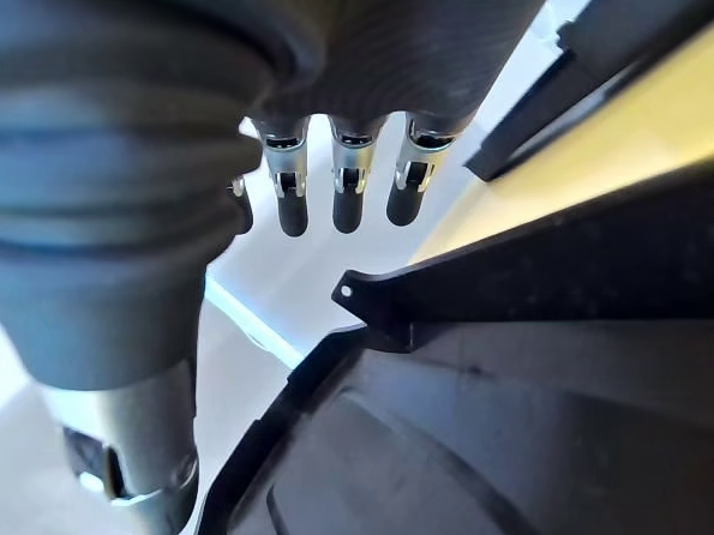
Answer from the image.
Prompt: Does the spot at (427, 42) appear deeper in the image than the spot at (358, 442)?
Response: No

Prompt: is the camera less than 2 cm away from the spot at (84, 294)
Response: No

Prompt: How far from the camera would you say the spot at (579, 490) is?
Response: About 6.6 cm

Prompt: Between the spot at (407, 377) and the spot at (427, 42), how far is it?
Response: About 9.5 cm

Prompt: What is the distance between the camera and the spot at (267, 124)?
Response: About 11.4 cm

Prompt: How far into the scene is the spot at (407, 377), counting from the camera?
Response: About 12.7 cm

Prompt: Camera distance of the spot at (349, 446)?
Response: About 12.5 cm

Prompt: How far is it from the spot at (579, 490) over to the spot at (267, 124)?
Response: About 11.5 cm

